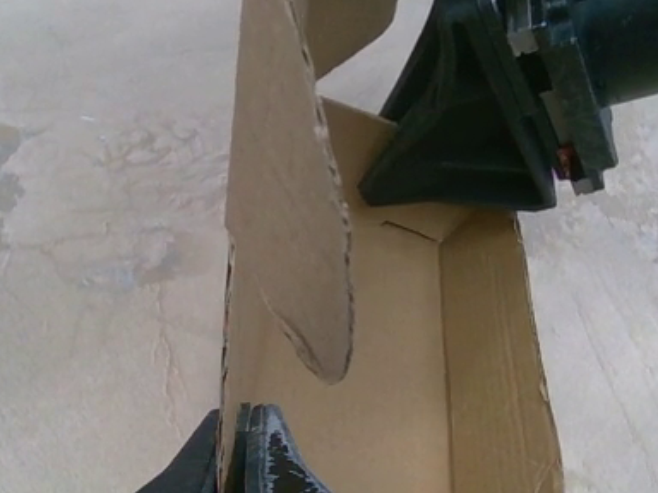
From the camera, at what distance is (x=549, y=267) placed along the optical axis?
379mm

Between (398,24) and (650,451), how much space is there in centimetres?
27.8

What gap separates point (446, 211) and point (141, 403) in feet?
0.509

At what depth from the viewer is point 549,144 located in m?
0.260

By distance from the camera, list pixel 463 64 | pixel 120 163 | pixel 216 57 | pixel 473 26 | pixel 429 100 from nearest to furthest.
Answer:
pixel 473 26 → pixel 463 64 → pixel 429 100 → pixel 120 163 → pixel 216 57

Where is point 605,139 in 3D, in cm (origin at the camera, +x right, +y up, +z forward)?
(8.9, 3.4, 24.7)

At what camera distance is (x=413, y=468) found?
268 millimetres

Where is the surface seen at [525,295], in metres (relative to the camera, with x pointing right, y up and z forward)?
(0.073, -0.019, 0.283)

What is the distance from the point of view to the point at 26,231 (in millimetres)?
276

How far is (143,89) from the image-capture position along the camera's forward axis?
0.346m

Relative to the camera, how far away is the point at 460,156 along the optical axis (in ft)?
0.941

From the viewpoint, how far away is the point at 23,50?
33.2 cm

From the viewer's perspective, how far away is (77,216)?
0.290 m

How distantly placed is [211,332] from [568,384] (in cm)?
16.5

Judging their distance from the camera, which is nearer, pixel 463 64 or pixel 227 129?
pixel 463 64

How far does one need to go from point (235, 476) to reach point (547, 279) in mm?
291

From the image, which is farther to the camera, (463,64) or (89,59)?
(89,59)

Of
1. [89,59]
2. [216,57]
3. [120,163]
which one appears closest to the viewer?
[120,163]

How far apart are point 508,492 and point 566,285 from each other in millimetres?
154

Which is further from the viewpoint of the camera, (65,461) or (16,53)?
(16,53)

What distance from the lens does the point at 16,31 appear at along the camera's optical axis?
1.106 ft

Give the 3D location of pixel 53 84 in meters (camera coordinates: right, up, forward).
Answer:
(-0.123, 0.072, 0.327)
